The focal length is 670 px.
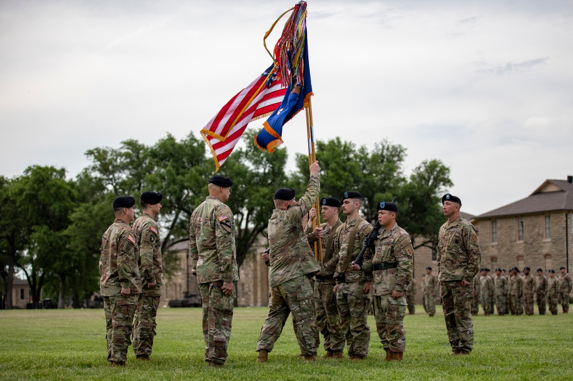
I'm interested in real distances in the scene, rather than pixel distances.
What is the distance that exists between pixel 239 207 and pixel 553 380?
48.7 metres

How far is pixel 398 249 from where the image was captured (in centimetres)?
1024

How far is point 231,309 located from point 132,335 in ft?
8.46

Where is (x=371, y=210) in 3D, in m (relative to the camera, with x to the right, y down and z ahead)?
(7.00, 1.66, 55.75)

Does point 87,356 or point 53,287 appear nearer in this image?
point 87,356

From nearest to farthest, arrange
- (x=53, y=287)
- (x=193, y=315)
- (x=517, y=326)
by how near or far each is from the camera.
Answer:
(x=517, y=326) → (x=193, y=315) → (x=53, y=287)

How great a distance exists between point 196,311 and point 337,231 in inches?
1266

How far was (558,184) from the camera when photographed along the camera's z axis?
65.4 m

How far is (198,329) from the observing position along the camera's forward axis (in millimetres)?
19953

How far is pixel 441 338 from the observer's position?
14.8m

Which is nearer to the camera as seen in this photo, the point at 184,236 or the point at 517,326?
the point at 517,326

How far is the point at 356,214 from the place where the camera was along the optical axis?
432 inches

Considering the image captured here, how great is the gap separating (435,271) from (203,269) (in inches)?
2289

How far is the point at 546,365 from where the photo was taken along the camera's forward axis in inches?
356

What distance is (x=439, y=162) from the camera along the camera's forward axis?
193 ft

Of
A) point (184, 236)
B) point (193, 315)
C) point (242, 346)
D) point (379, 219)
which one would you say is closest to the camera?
point (379, 219)

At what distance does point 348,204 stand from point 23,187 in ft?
187

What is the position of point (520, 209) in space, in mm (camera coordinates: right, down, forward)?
(22805, 1898, 65625)

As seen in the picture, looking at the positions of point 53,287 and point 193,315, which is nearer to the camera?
point 193,315

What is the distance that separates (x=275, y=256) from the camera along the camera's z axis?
1006 cm

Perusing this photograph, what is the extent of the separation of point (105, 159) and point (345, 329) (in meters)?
56.1

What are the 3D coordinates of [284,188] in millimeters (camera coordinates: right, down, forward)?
(-31, -26, 10258)

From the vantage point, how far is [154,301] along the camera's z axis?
1098 centimetres
